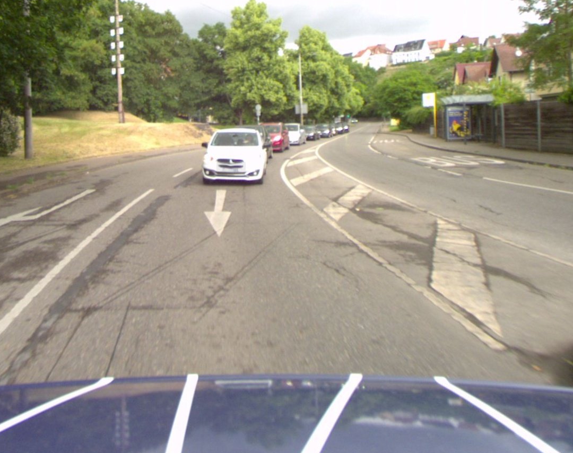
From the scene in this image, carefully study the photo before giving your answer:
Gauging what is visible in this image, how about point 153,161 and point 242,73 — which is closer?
point 153,161

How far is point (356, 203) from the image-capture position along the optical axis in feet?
34.7

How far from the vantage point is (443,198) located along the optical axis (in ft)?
38.2

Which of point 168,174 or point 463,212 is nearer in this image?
point 463,212

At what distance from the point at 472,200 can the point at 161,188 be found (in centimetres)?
730

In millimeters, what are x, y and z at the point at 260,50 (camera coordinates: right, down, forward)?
(-2913, -18857, 50309)

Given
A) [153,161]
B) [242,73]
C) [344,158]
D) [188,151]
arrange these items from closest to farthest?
[153,161]
[344,158]
[188,151]
[242,73]

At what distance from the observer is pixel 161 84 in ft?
214

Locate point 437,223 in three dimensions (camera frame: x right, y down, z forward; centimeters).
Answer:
(239, -13, 879)

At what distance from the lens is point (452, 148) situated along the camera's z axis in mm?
26134

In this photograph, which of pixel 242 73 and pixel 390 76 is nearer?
pixel 242 73

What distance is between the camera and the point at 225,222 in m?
8.41

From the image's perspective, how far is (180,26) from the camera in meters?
64.5

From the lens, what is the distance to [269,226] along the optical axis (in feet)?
26.9

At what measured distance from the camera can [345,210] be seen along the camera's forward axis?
9.82m

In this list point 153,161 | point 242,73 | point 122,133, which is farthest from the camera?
point 242,73

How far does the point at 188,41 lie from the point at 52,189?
5900cm

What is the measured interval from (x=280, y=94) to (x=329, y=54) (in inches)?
805

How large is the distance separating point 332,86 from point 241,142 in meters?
58.9

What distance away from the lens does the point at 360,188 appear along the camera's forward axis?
13.0 meters

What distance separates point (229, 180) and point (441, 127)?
2943cm

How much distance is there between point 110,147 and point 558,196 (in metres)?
20.3

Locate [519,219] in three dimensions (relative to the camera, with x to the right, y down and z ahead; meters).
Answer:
(3.85, -0.22, 9.35)
